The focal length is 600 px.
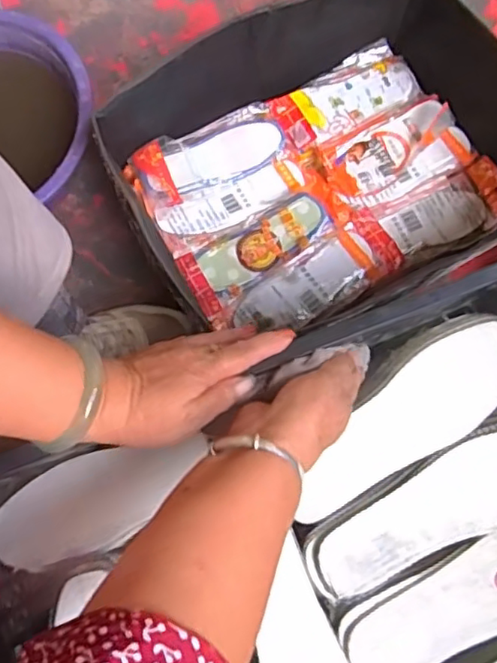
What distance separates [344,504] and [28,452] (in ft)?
0.804

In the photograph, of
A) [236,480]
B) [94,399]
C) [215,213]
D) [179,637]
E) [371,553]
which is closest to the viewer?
[179,637]

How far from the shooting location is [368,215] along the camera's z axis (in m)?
0.714

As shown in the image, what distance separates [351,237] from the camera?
69.4 cm

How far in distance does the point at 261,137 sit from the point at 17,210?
14.53 inches

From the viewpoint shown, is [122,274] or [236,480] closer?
[236,480]

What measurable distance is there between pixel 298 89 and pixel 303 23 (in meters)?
0.090

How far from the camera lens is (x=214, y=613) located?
0.983ft

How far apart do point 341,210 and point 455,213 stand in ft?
0.476

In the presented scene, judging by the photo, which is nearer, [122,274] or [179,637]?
[179,637]

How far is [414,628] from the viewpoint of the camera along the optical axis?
18.80 inches

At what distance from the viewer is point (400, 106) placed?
2.429 feet

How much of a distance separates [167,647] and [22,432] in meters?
0.153

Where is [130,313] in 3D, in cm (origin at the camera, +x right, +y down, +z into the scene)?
(-13.6, -2.2, 68.3)

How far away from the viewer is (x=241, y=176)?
70.4cm

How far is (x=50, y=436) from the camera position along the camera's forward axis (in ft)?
1.225

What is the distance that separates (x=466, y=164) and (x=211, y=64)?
0.337 m

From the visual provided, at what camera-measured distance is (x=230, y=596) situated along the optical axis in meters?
0.310

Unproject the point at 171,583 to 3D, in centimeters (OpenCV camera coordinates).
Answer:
(-3.8, 12.2, 30.1)

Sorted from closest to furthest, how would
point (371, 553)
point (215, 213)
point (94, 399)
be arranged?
point (94, 399), point (371, 553), point (215, 213)

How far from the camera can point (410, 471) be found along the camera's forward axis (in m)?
0.496

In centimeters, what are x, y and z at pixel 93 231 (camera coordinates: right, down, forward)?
(-19.8, -12.9, 75.0)

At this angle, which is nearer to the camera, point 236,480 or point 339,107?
point 236,480
